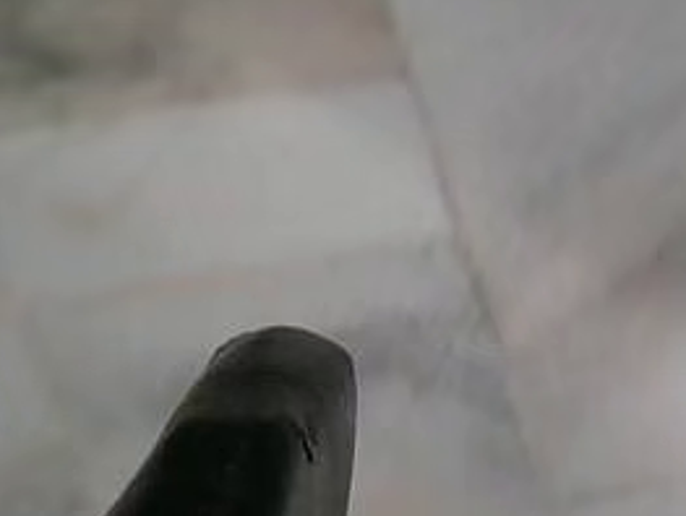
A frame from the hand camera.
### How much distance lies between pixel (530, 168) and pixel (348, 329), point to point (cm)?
~15.8 cm

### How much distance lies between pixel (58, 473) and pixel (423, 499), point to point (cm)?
~23.4 cm

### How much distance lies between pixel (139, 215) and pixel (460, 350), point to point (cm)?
~23.0 cm

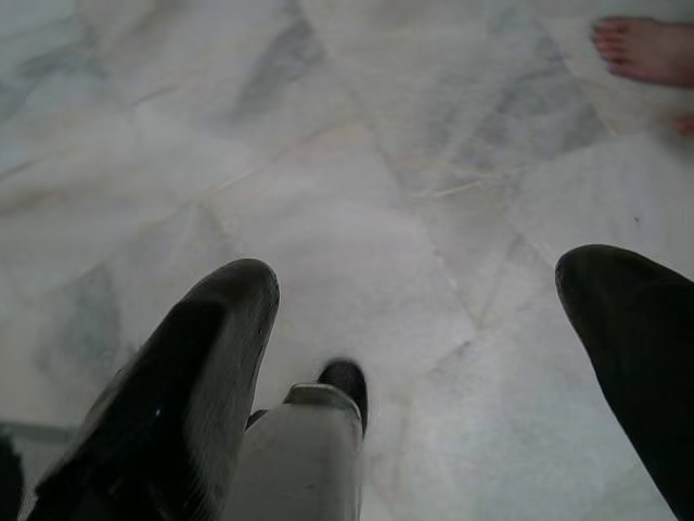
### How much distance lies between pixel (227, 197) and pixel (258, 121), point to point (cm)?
~12.8 cm

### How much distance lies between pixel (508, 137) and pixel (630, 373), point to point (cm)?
~64.7 cm

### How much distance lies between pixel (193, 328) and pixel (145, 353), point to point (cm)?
~0.7 cm

